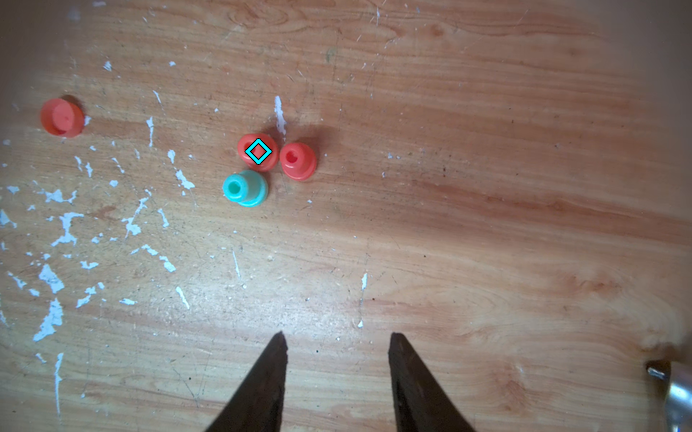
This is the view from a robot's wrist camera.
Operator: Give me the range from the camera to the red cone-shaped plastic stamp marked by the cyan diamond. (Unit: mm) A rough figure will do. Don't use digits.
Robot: one hundred fifty-seven millimetres
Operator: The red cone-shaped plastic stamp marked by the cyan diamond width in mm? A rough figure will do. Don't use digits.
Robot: twenty-nine millimetres
